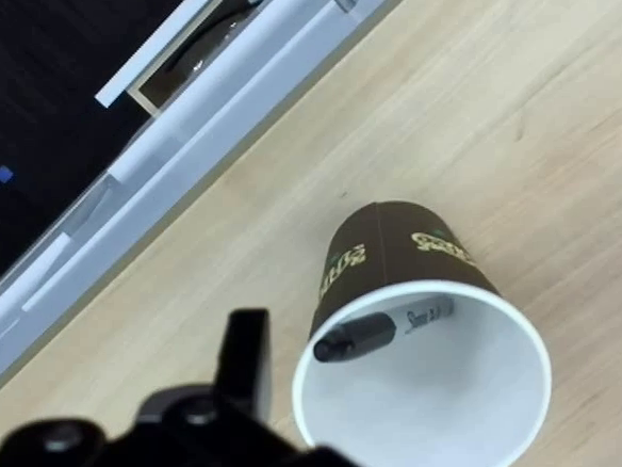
1. Does the pen located at (360, 337) lie farther from the camera than the spot at pixel (11, 447)? (Y/N)
Y.
2. Is the camera more than 20 inches away from the spot at pixel (168, 241)? (Y/N)
N.
3. Need depth of the spot at pixel (445, 395) from the camera.
12.4 inches.
